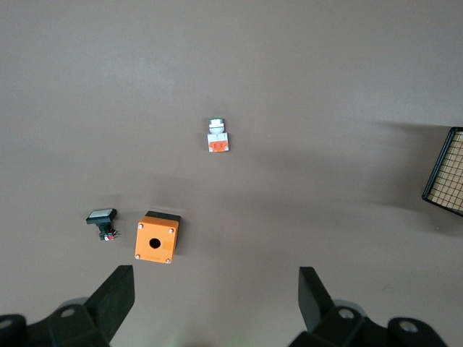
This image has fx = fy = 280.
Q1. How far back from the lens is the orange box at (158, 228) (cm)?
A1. about 53.0 cm

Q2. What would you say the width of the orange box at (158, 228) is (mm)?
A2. about 74 mm

